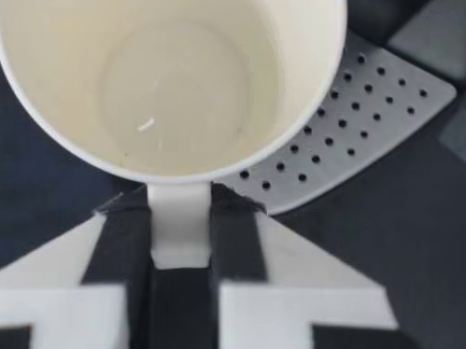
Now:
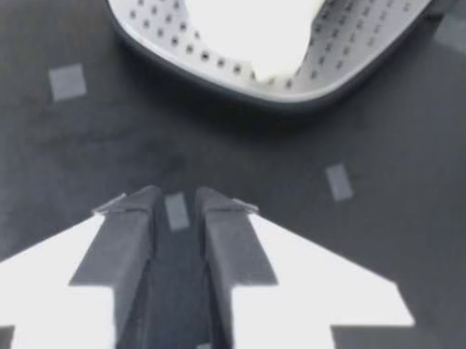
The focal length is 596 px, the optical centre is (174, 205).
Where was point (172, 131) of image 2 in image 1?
[78, 202]
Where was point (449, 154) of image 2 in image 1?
[417, 298]
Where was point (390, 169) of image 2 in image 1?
hidden
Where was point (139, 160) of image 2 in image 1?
[29, 235]
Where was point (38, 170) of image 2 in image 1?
out of view
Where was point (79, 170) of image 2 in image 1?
out of view
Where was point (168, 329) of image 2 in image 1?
out of view
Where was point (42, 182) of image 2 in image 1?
out of view
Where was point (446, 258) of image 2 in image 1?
out of view
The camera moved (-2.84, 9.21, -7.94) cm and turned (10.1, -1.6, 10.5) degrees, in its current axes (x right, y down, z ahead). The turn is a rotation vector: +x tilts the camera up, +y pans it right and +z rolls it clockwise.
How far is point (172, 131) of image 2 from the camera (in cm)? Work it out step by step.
Same point in image 1: (78, 202)
Lens distortion: small
With the camera's turn undone = (78, 202) rotated by (-10.1, 1.6, -10.5) degrees = (104, 324)
Shift in y = 324 − 131 = 193 px
Pixels from centre = 324 − 205 = 119 px
Depth = (focal length × move down − pixels from centre × move ahead) ÷ shift = (596 × 9.21 − 119 × (-7.94)) ÷ 193 = (5489.16 − (-944.86)) ÷ 193 = 6434.02 ÷ 193 = 33.3 cm
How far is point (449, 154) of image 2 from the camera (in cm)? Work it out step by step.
Same point in image 1: (417, 298)
Lens distortion: small
With the camera's turn undone = (417, 298) rotated by (-10.1, 1.6, -10.5) degrees = (470, 360)
Shift in y = 360 − 154 = 206 px
Pixels from centre = 360 − 205 = 155 px
Depth = (focal length × move down − pixels from centre × move ahead) ÷ shift = (596 × 9.21 − 155 × (-7.94)) ÷ 206 = (5489.16 − (-1230.7)) ÷ 206 = 6719.86 ÷ 206 = 32.6 cm
